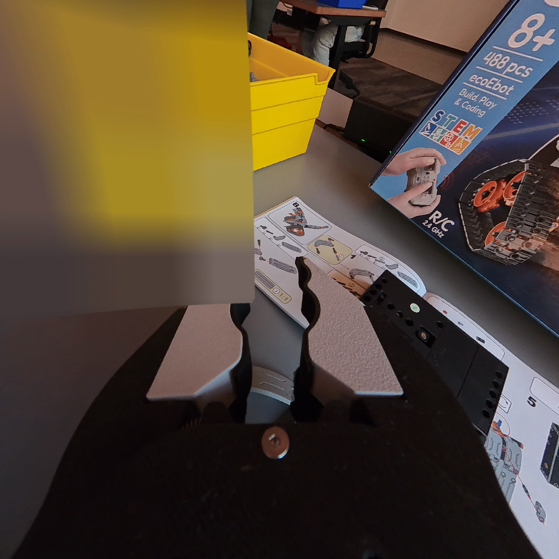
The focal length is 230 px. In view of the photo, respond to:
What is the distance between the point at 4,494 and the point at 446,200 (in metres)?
0.372

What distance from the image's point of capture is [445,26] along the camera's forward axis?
4.878 meters

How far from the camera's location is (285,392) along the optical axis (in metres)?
0.159

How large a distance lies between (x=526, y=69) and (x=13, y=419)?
1.437 feet

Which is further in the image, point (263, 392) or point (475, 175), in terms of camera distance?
point (475, 175)

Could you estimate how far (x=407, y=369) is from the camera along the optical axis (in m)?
0.070

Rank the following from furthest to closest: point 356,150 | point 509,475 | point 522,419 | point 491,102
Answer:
point 356,150
point 491,102
point 522,419
point 509,475

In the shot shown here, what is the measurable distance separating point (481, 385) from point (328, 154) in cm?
34.9

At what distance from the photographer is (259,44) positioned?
0.341 m

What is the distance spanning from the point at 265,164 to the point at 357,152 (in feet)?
0.556

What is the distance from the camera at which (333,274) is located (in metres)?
0.223

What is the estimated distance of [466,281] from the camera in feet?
0.790

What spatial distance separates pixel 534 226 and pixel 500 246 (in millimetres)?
24

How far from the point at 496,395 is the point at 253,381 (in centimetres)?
15.7

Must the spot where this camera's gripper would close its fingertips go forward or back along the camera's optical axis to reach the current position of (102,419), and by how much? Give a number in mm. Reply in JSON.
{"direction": "back", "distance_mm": 95}

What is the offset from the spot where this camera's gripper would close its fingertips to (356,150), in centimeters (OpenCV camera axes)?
(12.9, -20.0, 23.6)

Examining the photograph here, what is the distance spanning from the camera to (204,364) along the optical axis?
0.071 meters

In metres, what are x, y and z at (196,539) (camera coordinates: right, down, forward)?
(-0.014, 0.043, 0.038)

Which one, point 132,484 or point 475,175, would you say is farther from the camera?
point 475,175

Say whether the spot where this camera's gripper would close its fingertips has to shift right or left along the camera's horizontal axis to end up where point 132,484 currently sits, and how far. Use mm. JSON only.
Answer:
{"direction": "left", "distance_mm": 26}

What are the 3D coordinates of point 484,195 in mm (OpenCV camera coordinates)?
(182, -74, 208)

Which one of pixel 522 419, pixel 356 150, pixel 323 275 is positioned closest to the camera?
pixel 323 275

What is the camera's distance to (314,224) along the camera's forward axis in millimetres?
270

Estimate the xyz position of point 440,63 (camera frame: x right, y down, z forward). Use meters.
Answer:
(2.865, -3.827, 4.163)

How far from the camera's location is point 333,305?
3.73 inches

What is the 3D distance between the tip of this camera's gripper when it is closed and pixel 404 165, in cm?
19.9

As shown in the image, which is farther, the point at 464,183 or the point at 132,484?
the point at 464,183
